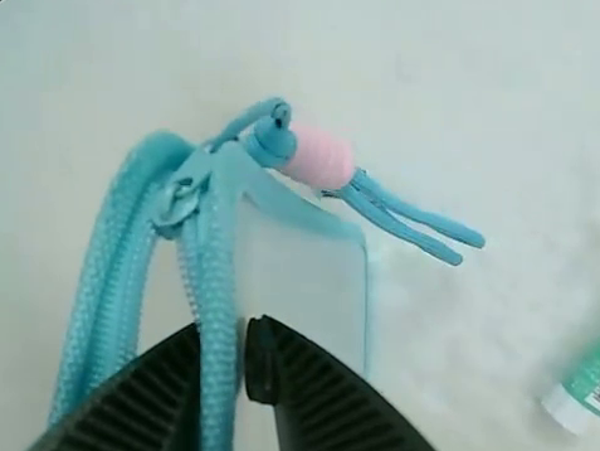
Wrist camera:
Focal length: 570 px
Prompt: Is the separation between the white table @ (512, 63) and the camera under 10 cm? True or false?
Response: False.

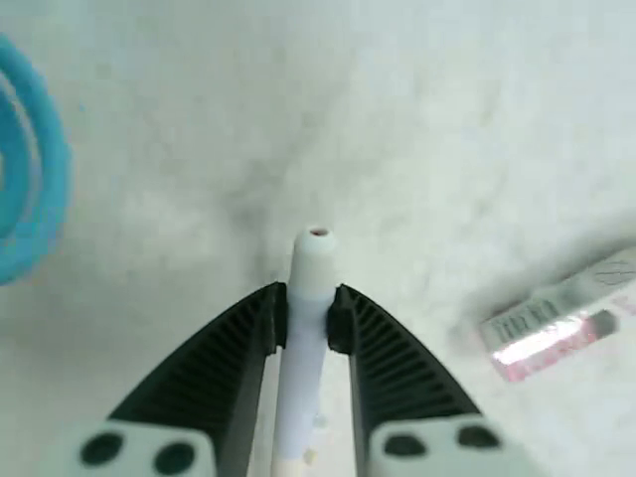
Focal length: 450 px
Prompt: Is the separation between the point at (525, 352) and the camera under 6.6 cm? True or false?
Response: False.

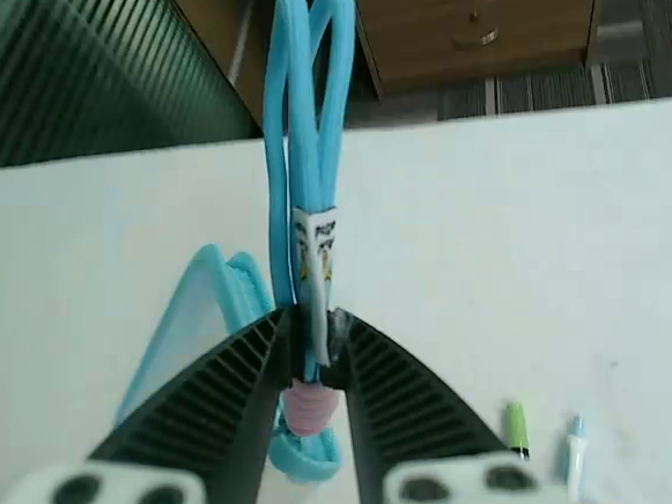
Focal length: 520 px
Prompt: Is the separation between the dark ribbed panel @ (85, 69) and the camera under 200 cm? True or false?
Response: True.

